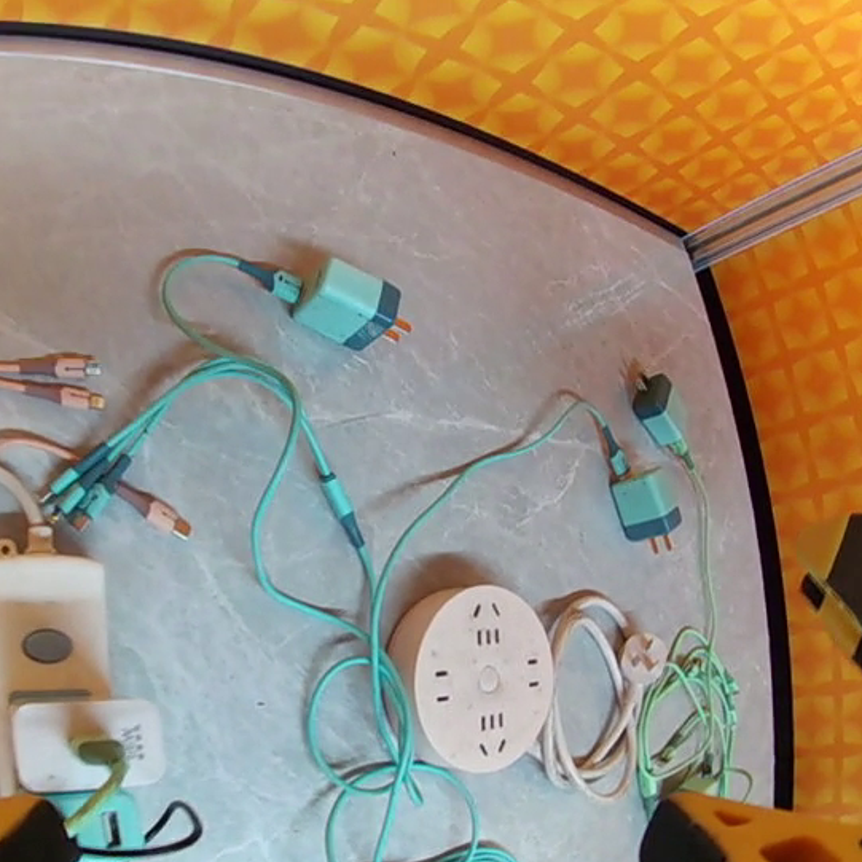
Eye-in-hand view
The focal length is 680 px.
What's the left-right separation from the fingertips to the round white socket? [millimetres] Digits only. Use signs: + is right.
63
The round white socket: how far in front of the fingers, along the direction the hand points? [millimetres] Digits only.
204
